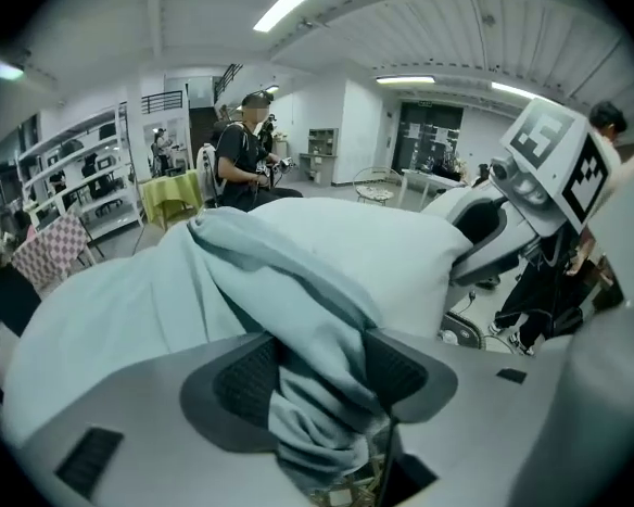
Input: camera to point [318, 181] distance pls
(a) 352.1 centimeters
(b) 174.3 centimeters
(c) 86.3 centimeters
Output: (a)
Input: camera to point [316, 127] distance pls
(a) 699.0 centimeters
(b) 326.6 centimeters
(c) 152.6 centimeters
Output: (b)
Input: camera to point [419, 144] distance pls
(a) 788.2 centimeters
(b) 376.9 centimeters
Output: (b)
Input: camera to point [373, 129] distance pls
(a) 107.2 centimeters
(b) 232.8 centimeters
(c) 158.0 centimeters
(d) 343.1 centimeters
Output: (d)
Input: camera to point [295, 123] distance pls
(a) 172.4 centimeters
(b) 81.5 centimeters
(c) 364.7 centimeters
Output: (c)
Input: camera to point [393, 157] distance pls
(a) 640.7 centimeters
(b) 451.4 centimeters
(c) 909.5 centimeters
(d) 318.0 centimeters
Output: (b)
